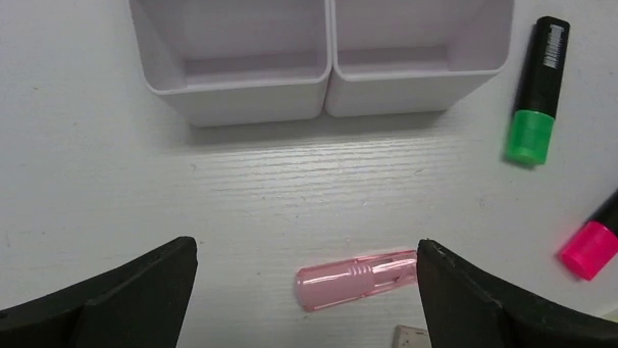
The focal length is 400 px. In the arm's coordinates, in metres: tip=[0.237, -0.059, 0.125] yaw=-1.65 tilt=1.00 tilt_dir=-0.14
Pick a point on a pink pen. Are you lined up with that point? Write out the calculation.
Pink pen: pixel (329, 285)
Spot straight below the gripper: (294, 247)
Offset right in the image ≈ 0.024 m
Offset up in the image ≈ -0.025 m
Image right, in the arm's axes = (cos(yaw), sin(yaw)) = (cos(-1.65), sin(-1.65)) = (-0.079, -0.997)
Image up, in the arm's axes = (-sin(yaw), cos(yaw)) = (0.997, -0.079)
Move = offset right × image right + offset up × image up = 0.024 × (-0.079, -0.997) + (-0.025) × (0.997, -0.079) = (-0.027, -0.022) m
Target = tip + move = (0.237, -0.059) + (-0.027, -0.022) = (0.210, -0.081) m
Distance to move = √((-0.027)² + (-0.022)²) = 0.035 m
Lined up (within 0.02 m)? 0.035 ≥ 0.02, so no
